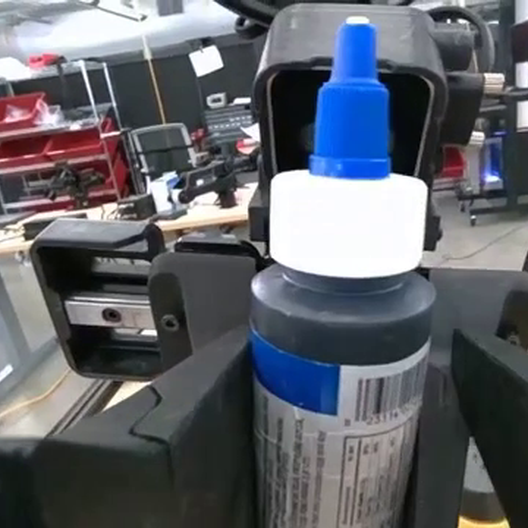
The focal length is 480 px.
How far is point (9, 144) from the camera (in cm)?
431.2
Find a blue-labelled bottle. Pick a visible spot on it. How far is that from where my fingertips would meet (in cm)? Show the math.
Where the fingertips would meet: pixel (358, 351), depth ≈ 11.0 cm
Blue-labelled bottle: pixel (342, 298), depth ≈ 8.2 cm
Ahead = object depth - fingertip depth = 8.2 - 11.0 = -2.8 cm
Right of the fingertips ≈ -0.5 cm
Down from the fingertips ≈ -1.4 cm
Distance = √(ahead² + right² + down²) = √((-2.8)² + (-0.5)² + (-1.4)²) = 3.2 cm
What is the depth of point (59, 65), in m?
4.250
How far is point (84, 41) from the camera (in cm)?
440.5
